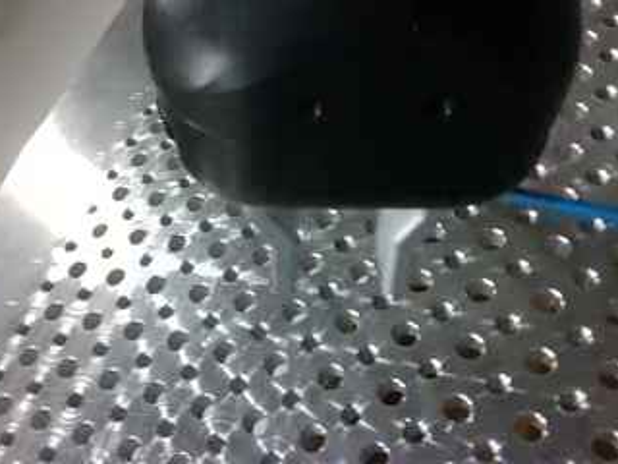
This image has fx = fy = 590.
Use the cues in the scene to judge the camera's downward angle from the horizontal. 53 deg
